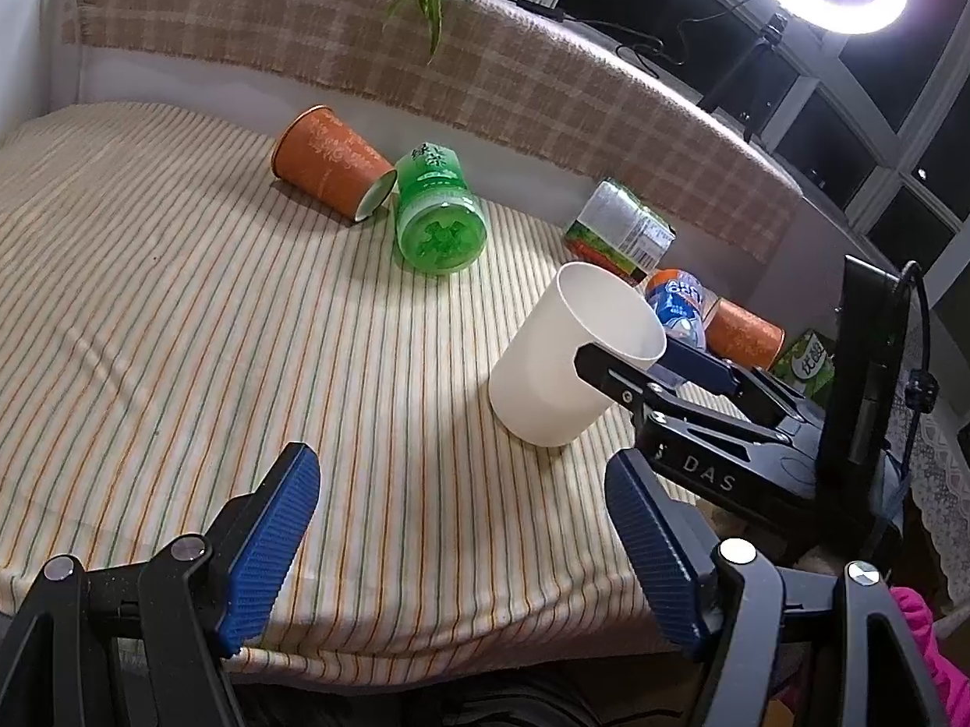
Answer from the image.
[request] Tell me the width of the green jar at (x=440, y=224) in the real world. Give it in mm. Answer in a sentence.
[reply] To grasp the green jar at (x=440, y=224), the gripper must open about 60mm.
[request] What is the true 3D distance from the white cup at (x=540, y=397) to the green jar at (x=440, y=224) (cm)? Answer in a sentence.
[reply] The green jar at (x=440, y=224) lies at a distance from the white cup at (x=540, y=397) of about 14.4cm.
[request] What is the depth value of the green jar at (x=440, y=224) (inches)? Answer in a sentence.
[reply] Relative to the camera, the green jar at (x=440, y=224) sits at a depth of 13.2in.
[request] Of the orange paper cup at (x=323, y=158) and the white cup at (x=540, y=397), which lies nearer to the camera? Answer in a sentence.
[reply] Measured from the camera, the closer of the orange paper cup at (x=323, y=158) and the white cup at (x=540, y=397) is the white cup.
